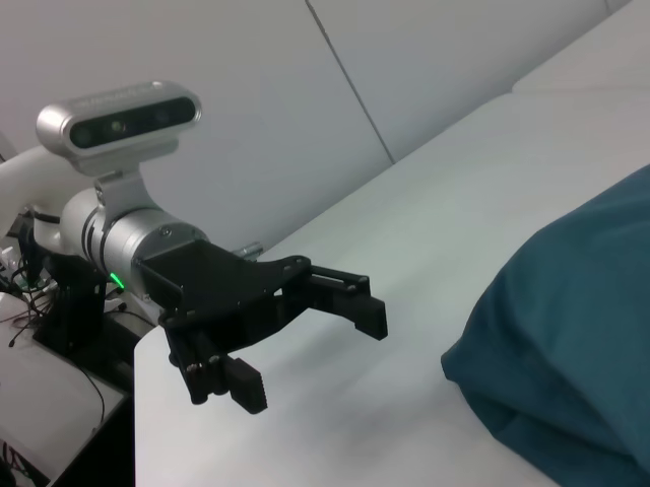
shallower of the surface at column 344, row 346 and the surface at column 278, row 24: surface at column 344, row 346
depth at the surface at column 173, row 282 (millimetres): 349
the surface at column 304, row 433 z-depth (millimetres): 431
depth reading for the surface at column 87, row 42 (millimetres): 727
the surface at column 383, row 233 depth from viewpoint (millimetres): 661
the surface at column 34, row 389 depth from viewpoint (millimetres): 1913
